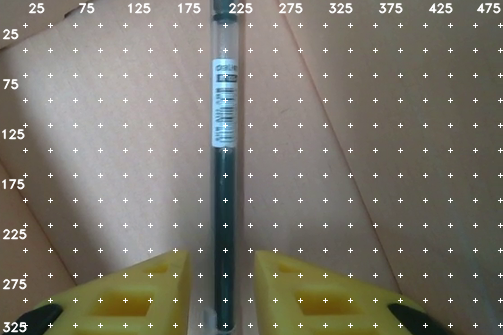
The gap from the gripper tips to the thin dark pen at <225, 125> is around 1.6 inches.
